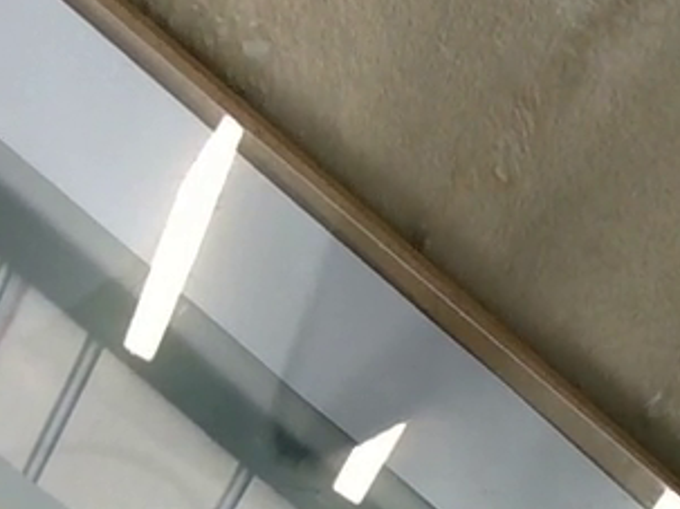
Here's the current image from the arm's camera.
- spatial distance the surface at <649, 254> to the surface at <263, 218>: 56 mm
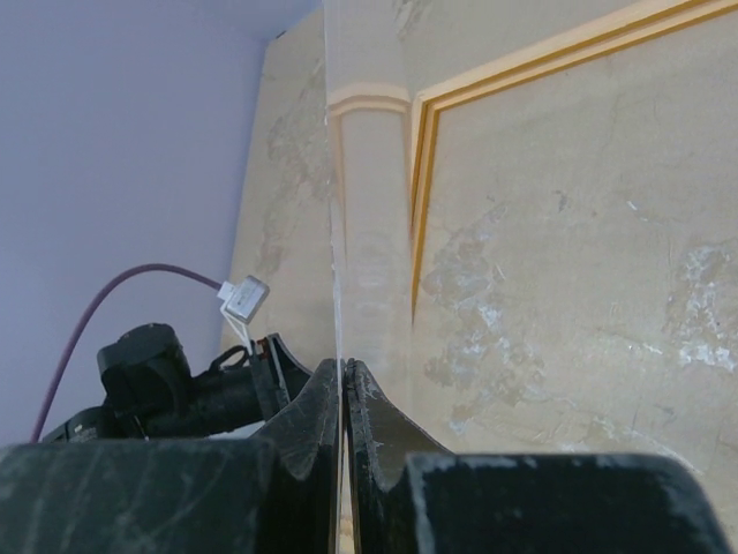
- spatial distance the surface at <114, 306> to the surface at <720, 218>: 776 mm
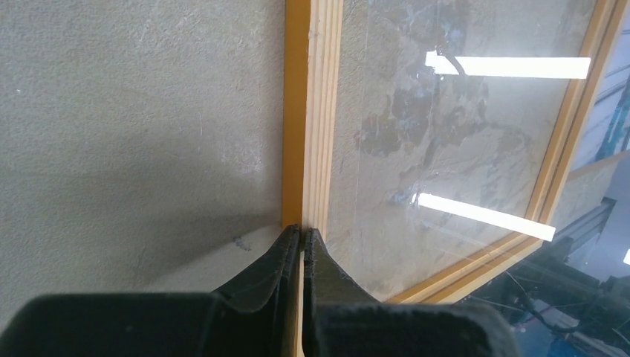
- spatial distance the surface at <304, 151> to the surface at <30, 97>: 90 mm
